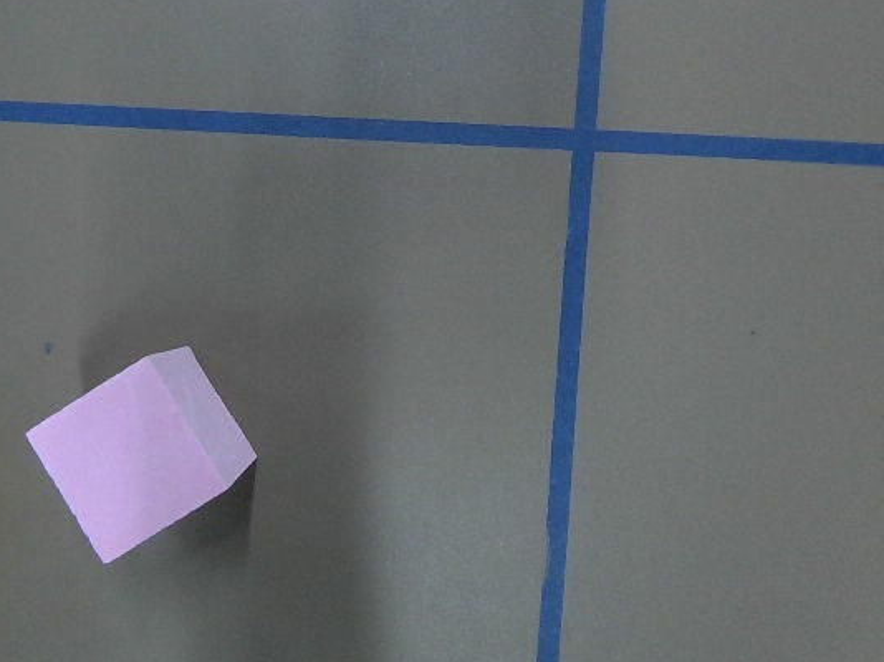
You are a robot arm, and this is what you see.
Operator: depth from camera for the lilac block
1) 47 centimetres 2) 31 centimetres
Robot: 2
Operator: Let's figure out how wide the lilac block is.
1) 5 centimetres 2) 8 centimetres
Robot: 2
